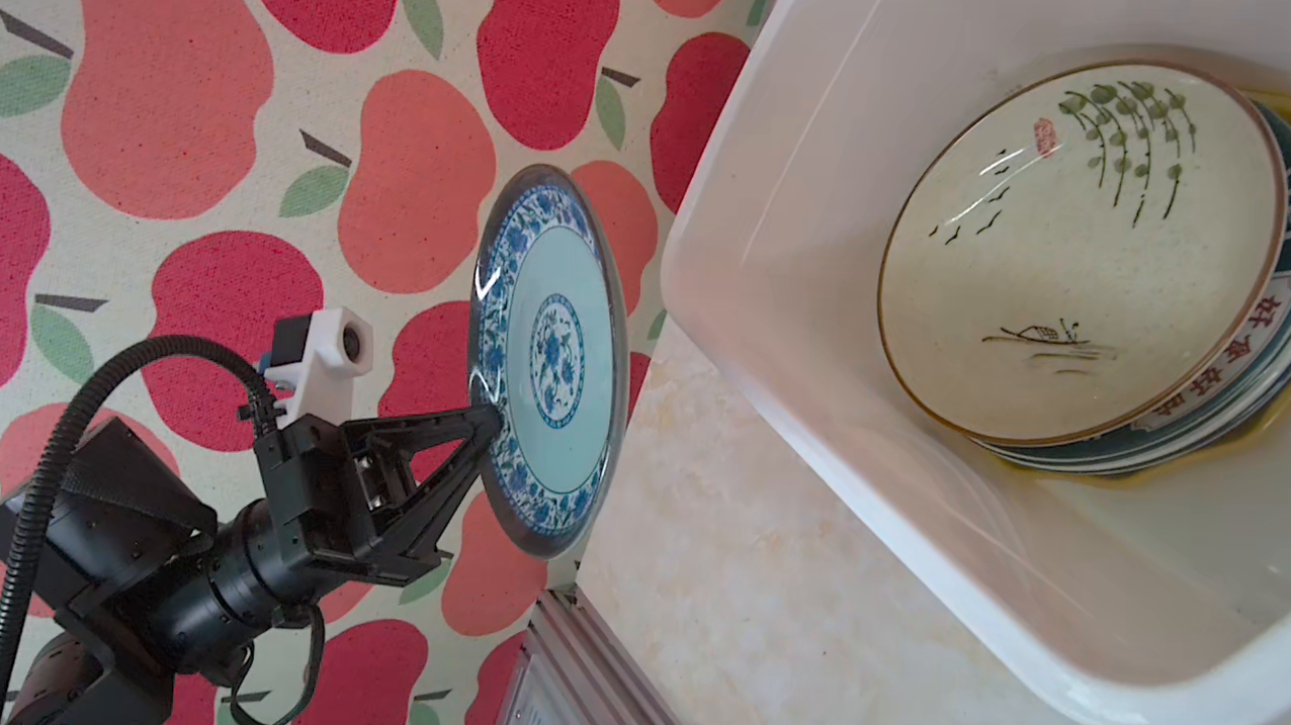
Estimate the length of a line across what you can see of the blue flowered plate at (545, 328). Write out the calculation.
True size ≈ 15.7 cm
Edge pixels: (548, 166), (548, 556)
Size in pixels = 556 - 166 = 390 px
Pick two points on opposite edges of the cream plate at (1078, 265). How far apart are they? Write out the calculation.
True size ≈ 16.6 cm
Edge pixels: (967, 130), (1195, 371)
Size in pixels = sqrt((1195 - 967)^2 + (371 - 130)^2) = 332 px
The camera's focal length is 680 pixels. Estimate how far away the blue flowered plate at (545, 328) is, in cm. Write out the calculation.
Distance from the camera = focal length * true size / size in pixels = 680 * 15.7 / 390 = 27.4 cm
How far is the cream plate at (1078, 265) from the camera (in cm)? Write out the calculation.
Distance from the camera = focal length * true size / size in pixels = 680 * 16.6 / 332 = 34.0 cm
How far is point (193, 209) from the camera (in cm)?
55.9
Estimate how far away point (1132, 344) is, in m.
0.316
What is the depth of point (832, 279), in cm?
44.8
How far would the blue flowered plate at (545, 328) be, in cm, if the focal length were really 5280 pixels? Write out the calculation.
Distance from the camera = focal length * true size / size in pixels = 5280 * 15.7 / 390 = 212.6 cm
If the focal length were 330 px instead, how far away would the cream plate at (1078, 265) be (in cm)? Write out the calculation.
Distance from the camera = focal length * true size / size in pixels = 330 * 16.6 / 332 = 16.5 cm
